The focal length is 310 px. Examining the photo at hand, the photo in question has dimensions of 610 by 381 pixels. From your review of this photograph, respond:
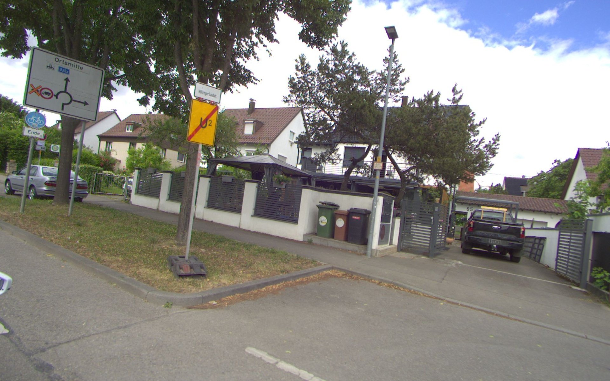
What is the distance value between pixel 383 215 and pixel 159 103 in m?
9.53

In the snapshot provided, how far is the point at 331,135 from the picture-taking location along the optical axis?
9.44 m

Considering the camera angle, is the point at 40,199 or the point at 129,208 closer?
the point at 40,199

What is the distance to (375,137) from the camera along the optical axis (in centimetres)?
899

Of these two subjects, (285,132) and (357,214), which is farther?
(285,132)

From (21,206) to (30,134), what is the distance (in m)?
26.5

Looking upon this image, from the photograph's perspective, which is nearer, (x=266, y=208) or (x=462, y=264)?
(x=462, y=264)

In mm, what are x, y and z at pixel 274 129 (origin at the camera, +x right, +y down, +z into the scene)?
(-3336, -6942, 32267)

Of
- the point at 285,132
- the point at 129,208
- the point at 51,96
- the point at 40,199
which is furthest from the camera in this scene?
the point at 285,132

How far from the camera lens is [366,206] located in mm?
10098

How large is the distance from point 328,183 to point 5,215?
57.1 feet

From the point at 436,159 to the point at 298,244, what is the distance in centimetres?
549

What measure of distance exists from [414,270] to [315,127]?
4957mm

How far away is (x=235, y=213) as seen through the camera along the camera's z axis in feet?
38.2

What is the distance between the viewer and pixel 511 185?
2282 inches

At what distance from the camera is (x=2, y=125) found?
99.3 feet

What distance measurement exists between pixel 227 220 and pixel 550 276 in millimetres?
10602

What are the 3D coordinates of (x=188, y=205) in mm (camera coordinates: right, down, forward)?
(-2513, 135, 6692)

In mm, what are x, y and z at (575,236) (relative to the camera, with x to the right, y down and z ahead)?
(7157, 957, 8331)

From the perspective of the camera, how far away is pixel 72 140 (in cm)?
1017

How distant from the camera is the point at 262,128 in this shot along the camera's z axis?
32.9 meters

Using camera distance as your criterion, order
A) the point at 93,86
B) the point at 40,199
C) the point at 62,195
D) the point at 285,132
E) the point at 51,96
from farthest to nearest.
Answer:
1. the point at 285,132
2. the point at 40,199
3. the point at 62,195
4. the point at 93,86
5. the point at 51,96

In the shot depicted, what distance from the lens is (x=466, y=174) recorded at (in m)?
9.86
